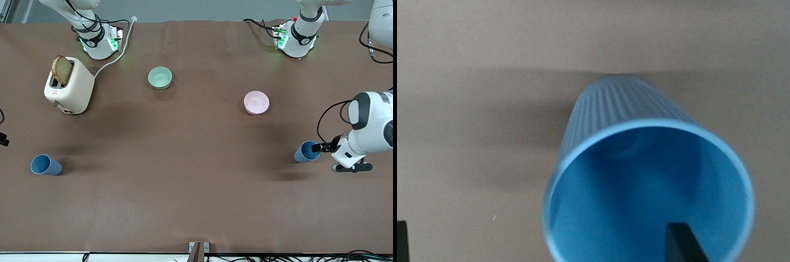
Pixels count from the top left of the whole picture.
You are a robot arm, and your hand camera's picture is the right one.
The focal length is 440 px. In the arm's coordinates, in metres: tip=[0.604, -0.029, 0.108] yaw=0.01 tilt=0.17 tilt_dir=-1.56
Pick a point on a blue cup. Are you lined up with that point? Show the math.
Blue cup: pixel (648, 197)
Going straight down, the gripper lands at: (547, 135)
Error right in the picture: about 0.058 m
Error up in the picture: about -0.022 m
Picture right, in the arm's axes = (cos(yaw), sin(yaw)) = (cos(0.01), sin(0.01)) = (1.000, 0.010)
Picture up, in the arm's axes = (-sin(yaw), cos(yaw)) = (-0.010, 1.000)
Move = error right * picture right + error up * picture up = 0.058 * (1.000, 0.010) + (-0.022) * (-0.010, 1.000) = (0.058, -0.021) m
Target = tip + move = (0.604, -0.029) + (0.058, -0.021) = (0.662, -0.050) m
Distance to move = sqrt(0.058^2 + (-0.021)^2) = 0.062 m
Lined up (within 0.02 m)? 0.062 >= 0.02, so no
